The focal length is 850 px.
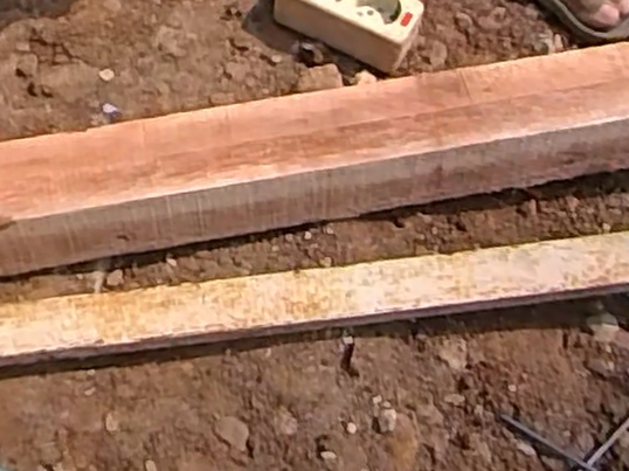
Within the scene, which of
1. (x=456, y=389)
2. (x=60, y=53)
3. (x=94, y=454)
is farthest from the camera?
(x=60, y=53)

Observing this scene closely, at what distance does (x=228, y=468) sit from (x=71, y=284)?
0.173m

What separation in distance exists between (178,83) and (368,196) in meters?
0.192

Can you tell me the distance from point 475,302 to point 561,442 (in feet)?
0.359

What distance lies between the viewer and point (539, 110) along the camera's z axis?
0.587m

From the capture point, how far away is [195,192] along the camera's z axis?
54.8cm

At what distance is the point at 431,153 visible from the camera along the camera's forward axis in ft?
1.881

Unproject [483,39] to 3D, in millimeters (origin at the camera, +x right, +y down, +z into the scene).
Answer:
(145, -169, 737)

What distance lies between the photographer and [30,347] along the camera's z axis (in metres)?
0.519

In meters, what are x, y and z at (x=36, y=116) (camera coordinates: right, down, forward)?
(-0.220, -0.094, 0.665)

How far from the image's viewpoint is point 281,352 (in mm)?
553

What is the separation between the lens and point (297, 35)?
0.697 m

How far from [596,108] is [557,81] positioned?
0.048m

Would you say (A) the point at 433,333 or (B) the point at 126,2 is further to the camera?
(B) the point at 126,2

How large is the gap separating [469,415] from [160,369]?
203mm

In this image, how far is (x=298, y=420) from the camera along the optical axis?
540 millimetres

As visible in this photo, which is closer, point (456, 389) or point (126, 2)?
point (456, 389)

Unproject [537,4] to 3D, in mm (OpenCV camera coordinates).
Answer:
(201, -209, 775)

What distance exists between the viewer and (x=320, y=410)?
0.542 metres

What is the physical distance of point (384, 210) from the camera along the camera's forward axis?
61.8cm

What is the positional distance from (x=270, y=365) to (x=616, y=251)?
23.5 centimetres

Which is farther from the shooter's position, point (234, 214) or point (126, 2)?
point (126, 2)

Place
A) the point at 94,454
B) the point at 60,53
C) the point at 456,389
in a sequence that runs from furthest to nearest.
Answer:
the point at 60,53 → the point at 456,389 → the point at 94,454
